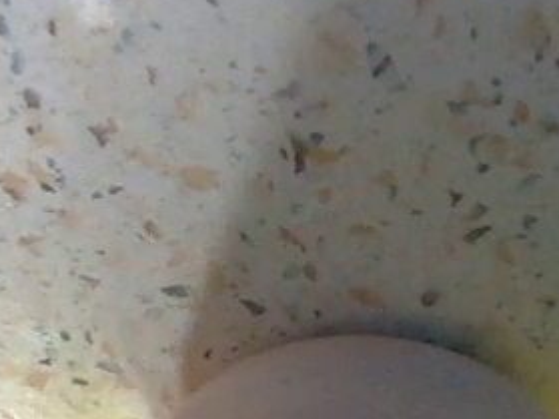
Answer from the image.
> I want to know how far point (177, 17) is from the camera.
Maybe 71 mm.
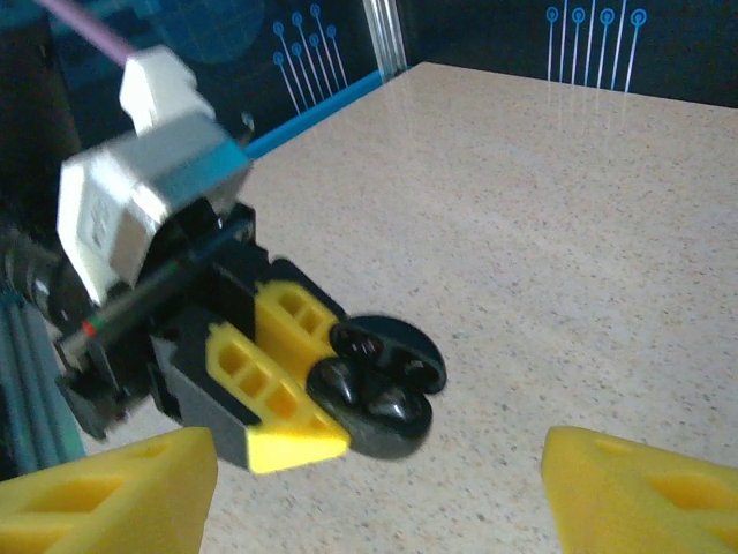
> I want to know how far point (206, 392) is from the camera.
Maybe 147 mm.
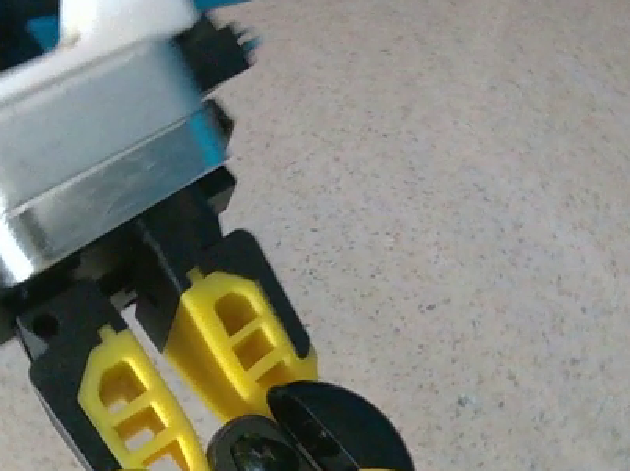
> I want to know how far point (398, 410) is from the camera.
Maybe 342 mm.
